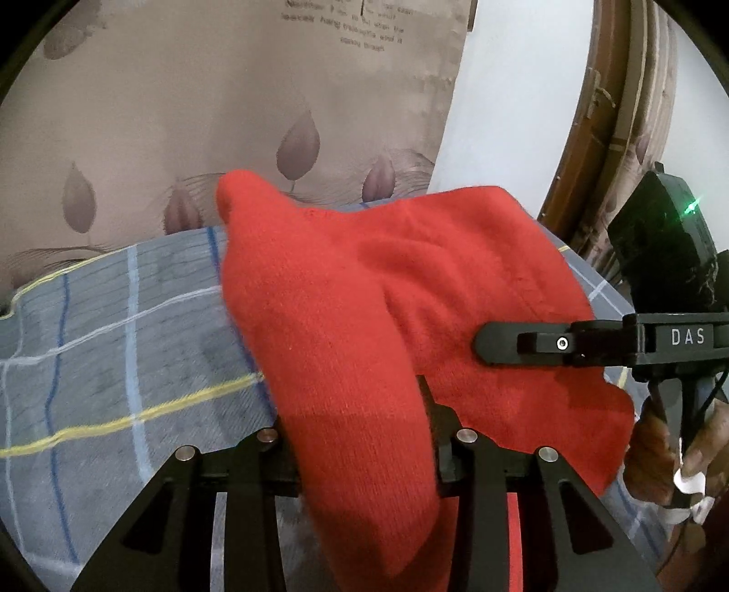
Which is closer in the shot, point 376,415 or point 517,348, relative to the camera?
point 376,415

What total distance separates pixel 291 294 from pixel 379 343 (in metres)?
0.030

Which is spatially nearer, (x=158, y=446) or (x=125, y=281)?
(x=158, y=446)

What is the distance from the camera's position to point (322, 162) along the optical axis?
31.5 cm

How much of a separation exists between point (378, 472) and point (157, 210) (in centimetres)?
35.1

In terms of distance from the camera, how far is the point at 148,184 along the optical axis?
0.731ft

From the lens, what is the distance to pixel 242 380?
0.607 feet

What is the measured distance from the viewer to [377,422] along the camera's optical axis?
69 mm

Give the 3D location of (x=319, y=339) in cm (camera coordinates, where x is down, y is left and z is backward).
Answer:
(0.9, 1.3, -7.6)

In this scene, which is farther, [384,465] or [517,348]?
[517,348]

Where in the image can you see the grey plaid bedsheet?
(114,346)

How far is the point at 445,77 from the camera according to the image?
0.289m

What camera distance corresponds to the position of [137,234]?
0.834ft

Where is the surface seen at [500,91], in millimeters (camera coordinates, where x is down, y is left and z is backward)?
(-387, -244, -346)

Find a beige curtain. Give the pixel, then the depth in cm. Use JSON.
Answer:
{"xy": [205, 114], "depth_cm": 19.9}

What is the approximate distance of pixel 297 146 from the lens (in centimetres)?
27.9

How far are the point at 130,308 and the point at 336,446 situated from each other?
0.873ft

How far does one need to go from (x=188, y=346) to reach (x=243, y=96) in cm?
24.5

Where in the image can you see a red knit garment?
(364, 292)

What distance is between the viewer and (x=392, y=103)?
295mm
